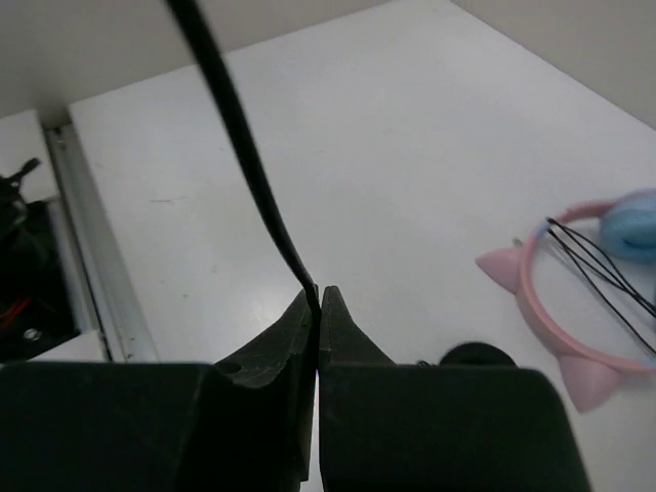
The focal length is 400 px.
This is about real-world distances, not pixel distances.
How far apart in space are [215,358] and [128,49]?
47.9cm

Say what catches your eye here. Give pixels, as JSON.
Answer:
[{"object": "thin black cable", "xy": [238, 133]}]

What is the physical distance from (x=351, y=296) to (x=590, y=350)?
0.730 feet

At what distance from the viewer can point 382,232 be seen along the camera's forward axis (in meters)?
0.46

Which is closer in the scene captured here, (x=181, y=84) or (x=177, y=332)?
(x=177, y=332)

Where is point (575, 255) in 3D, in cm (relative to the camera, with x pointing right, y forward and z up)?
(25.9, 43.3, -1.4)

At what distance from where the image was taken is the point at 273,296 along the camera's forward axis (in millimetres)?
414

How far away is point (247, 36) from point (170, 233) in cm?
39.0

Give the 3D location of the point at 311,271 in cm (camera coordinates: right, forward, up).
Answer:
(-2.8, 43.1, -3.0)

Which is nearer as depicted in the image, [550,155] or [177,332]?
[177,332]

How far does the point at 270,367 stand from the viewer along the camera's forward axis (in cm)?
7.4

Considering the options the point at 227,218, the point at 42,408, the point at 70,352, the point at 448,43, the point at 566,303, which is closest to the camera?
the point at 42,408

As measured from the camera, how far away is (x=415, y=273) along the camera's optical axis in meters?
0.43

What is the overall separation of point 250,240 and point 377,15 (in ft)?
1.74

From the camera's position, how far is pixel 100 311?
414 mm

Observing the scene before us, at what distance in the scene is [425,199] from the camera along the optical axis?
0.48m

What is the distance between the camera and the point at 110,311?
413 millimetres

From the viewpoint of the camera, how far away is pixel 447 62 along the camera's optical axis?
25.56 inches
